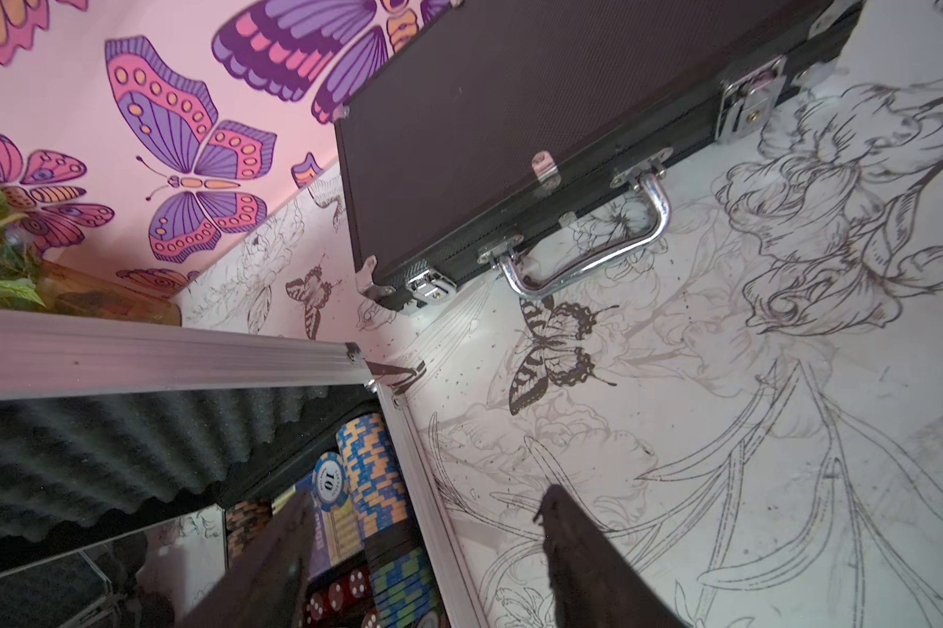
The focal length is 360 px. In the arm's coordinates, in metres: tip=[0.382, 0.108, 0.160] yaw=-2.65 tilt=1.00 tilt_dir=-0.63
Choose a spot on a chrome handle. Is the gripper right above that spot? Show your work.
Chrome handle: pixel (649, 187)
Spot straight below the gripper: (571, 485)
Offset right in the image ≈ 0.072 m
Offset up in the image ≈ 0.152 m
Image right, in the arm's axes = (cos(yaw), sin(yaw)) = (cos(-2.65), sin(-2.65)) = (-0.882, -0.472)
Image up, in the arm's axes = (-sin(yaw), cos(yaw)) = (0.472, -0.882)
Move = offset right * image right + offset up * image up = 0.072 * (-0.882, -0.472) + 0.152 * (0.472, -0.882) = (0.008, -0.168) m
Goal = tip + move = (0.382, 0.108) + (0.008, -0.168) = (0.390, -0.060) m
Length of the move = sqrt(0.008^2 + (-0.168)^2) = 0.168 m
Lined up (within 0.02 m)? 0.168 >= 0.02, so no
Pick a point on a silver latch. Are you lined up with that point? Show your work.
Silver latch: pixel (751, 94)
Spot straight below the gripper: (571, 485)
Offset right in the image ≈ 0.122 m
Offset up in the image ≈ 0.171 m
Image right, in the arm's axes = (cos(yaw), sin(yaw)) = (cos(-2.65), sin(-2.65)) = (-0.882, -0.472)
Image up, in the arm's axes = (-sin(yaw), cos(yaw)) = (0.472, -0.882)
Move = offset right * image right + offset up * image up = 0.122 * (-0.882, -0.472) + 0.171 * (0.472, -0.882) = (-0.027, -0.208) m
Goal = tip + move = (0.382, 0.108) + (-0.027, -0.208) = (0.355, -0.100) m
Length of the move = sqrt((-0.027)^2 + (-0.208)^2) = 0.210 m
Lined up (within 0.02 m)? 0.210 >= 0.02, so no
